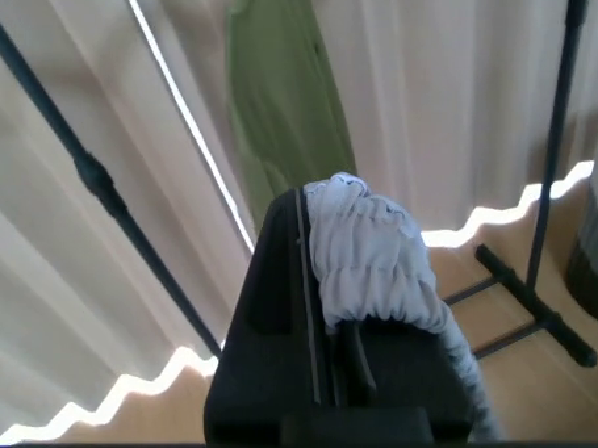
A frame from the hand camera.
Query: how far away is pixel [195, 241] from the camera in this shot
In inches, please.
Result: ~34.7 inches
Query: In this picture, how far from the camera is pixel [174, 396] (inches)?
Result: ~43.6 inches
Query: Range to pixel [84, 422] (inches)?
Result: ~43.8 inches
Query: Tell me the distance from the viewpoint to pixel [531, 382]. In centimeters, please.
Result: ~97.6 centimeters
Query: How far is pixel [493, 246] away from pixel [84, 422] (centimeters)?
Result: ~121.1 centimeters
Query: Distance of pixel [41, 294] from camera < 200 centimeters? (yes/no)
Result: yes
